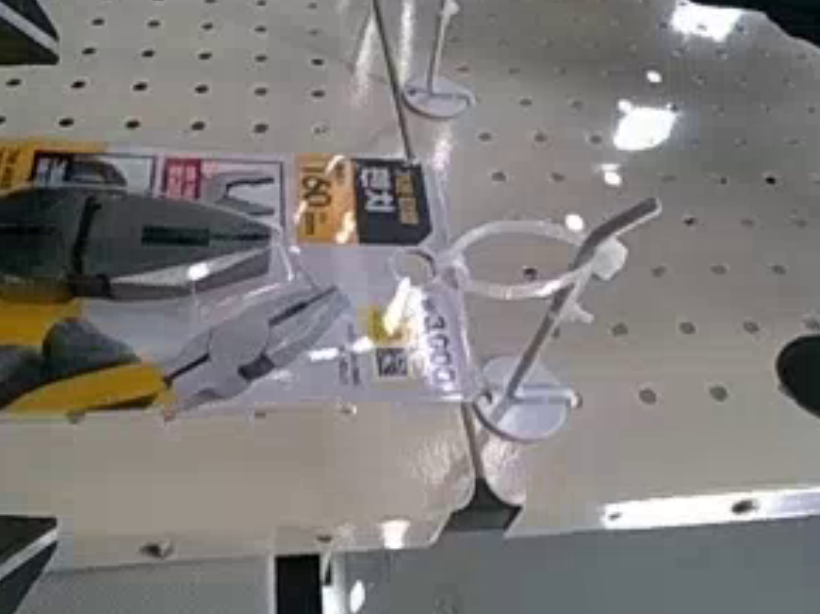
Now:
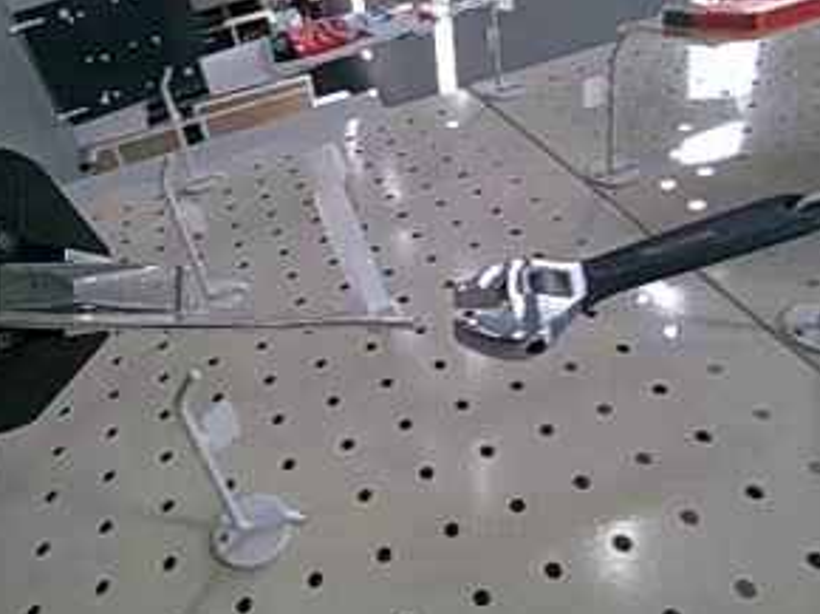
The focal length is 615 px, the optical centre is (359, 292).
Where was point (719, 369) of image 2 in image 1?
[324, 95]
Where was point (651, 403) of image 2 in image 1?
[244, 97]
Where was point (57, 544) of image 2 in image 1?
out of view
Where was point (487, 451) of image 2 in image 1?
[82, 88]
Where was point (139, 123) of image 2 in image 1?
out of view
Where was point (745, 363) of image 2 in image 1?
[347, 98]
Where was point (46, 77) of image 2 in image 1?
out of view
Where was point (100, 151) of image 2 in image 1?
out of view
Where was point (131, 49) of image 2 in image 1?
out of view
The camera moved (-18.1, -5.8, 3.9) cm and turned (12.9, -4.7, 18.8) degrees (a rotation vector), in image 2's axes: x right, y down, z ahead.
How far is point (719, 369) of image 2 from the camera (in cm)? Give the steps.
In image 1: (324, 95)
Lens distortion: small
Without the rotation = (324, 95) rotated by (-12.9, 4.7, -18.8) degrees = (337, 250)
Disparity in x = 337 - 719 = -382 px
Pixels from centre = 337 - 359 = -22 px
Depth = (focal length * move right - pixels from centre * move ahead) / disparity = (615 * (-18.1) - (-22) * 3.9) / (-382) = (-11131.5 - (-85.8)) / (-382) = -11045.7 / (-382) = 28.9 cm
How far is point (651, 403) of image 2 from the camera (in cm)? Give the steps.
In image 1: (244, 97)
Lens distortion: small
Without the rotation = (244, 97) rotated by (-12.9, 4.7, -18.8) degrees = (266, 277)
Disparity in x = 266 - 651 = -385 px
Pixels from centre = 266 - 359 = -93 px
Depth = (focal length * move right - pixels from centre * move ahead) / disparity = (615 * (-18.1) - (-93) * 3.9) / (-385) = (-11131.5 - (-362.7)) / (-385) = -10768.8 / (-385) = 28.0 cm
